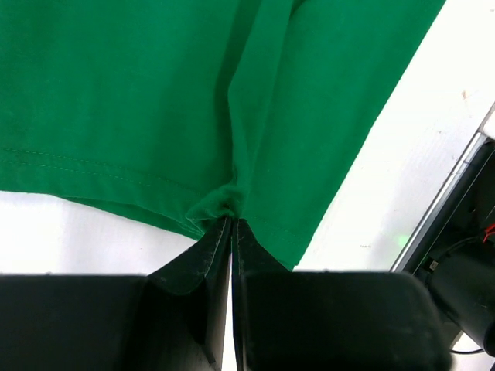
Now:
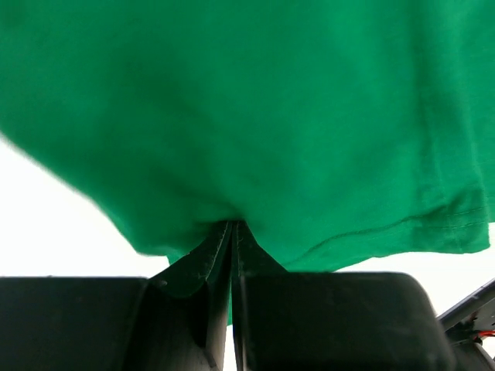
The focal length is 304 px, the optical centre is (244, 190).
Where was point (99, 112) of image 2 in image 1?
out of view
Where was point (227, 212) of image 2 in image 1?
moved
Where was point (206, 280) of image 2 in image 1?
on the gripper
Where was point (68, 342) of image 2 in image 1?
on the gripper
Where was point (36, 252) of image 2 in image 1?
out of view
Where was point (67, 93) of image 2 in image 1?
out of view
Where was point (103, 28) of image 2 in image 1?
out of view
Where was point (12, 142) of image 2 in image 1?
out of view
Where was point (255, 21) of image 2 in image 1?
out of view
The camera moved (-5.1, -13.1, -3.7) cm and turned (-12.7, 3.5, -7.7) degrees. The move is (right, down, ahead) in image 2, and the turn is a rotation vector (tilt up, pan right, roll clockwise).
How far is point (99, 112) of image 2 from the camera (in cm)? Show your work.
In image 1: out of view, so can't triangulate
Depth ≈ 10.5 cm
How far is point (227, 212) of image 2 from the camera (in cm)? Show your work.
In image 1: it moved, so can't triangulate
Depth ≈ 14.2 cm
